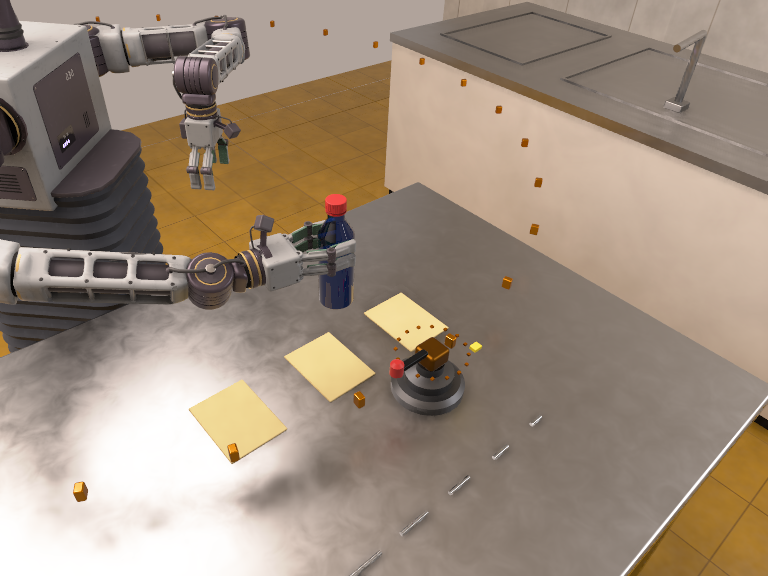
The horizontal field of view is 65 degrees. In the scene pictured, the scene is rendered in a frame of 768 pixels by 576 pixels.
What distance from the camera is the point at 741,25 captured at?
9.210 feet

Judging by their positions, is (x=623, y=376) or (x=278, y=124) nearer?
(x=623, y=376)

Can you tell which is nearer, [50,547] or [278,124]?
[50,547]

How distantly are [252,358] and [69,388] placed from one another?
0.354 m

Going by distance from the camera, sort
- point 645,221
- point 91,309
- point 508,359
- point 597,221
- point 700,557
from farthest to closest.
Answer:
1. point 597,221
2. point 645,221
3. point 700,557
4. point 91,309
5. point 508,359

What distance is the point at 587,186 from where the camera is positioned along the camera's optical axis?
2432mm

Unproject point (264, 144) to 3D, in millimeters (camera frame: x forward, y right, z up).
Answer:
(3891, -770, 925)

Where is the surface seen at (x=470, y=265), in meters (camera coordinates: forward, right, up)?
(1.561, 0.224, 0.058)

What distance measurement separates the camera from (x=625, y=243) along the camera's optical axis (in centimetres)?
240.5

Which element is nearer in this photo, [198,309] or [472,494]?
[472,494]

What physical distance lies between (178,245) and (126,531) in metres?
2.211

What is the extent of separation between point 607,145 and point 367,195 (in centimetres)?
150.5

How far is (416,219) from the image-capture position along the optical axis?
1.716m

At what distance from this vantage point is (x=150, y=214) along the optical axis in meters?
1.596

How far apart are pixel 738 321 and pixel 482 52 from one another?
156.1 cm

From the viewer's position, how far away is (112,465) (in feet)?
3.468

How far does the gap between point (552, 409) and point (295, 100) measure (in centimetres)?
377.2

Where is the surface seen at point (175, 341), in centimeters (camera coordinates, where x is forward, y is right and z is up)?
(129.7, -44.8, -11.5)

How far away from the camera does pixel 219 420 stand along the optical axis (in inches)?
44.76

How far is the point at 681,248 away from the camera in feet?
7.333

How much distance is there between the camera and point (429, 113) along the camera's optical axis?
2.937 metres

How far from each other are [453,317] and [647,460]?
500mm

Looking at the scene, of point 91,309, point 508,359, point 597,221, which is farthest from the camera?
point 597,221
